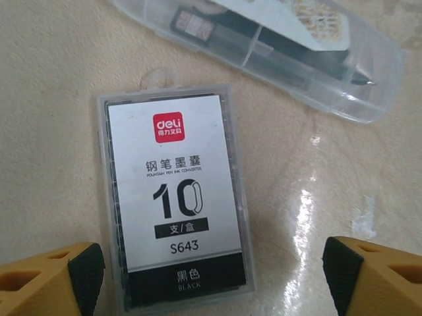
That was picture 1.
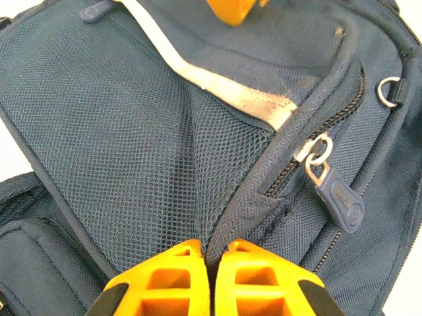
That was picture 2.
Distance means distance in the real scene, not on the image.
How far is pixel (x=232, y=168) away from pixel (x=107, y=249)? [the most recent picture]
2.5 inches.
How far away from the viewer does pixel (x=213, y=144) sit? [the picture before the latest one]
4.2 inches.
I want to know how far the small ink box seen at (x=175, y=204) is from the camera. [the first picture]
4.0 inches.
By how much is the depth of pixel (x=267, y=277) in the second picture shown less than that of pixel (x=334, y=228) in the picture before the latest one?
2.0 inches.
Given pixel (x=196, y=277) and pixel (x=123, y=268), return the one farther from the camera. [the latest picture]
Pixel (x=123, y=268).
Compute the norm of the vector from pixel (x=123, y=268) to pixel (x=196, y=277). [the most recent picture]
1.9 inches.
